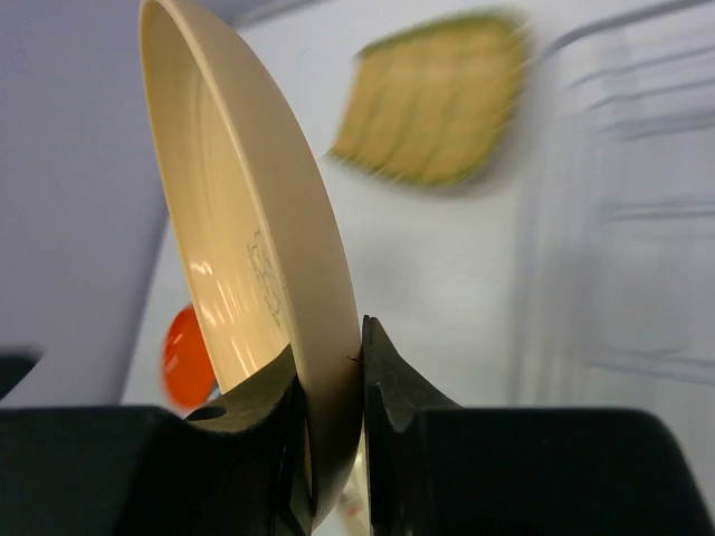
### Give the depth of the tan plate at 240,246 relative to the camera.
22.5 cm from the camera.

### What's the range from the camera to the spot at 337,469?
Looks like 10.8 cm.

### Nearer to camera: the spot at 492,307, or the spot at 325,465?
Going with the spot at 325,465.

